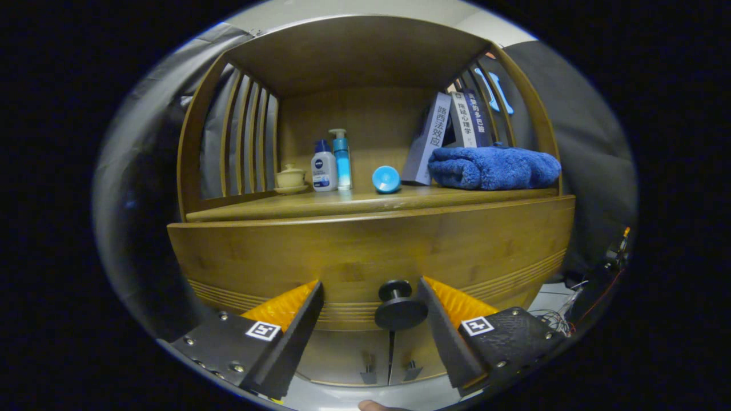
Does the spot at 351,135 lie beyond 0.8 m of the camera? Nope.
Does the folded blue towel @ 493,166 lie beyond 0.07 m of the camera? Yep.
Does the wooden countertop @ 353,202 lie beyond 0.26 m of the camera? Nope.
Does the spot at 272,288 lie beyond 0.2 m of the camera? Nope.
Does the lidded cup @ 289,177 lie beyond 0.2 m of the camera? Yep.
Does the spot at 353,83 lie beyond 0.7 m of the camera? Nope.
